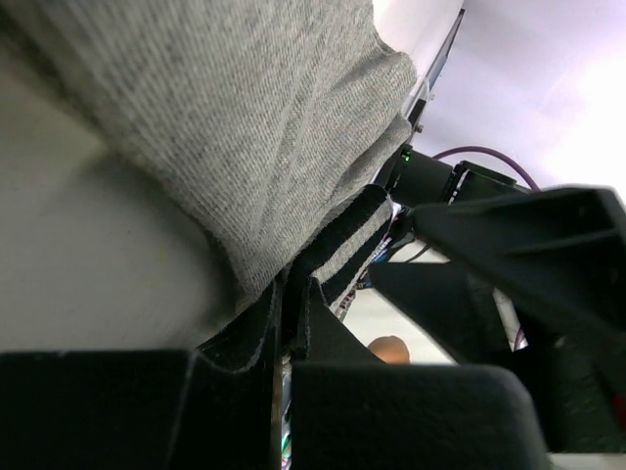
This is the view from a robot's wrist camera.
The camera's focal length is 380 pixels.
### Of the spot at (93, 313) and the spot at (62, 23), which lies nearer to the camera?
The closer one is the spot at (62, 23).

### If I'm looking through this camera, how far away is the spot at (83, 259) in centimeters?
It's about 5.2cm away.

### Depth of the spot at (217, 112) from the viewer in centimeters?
6.7cm, roughly.

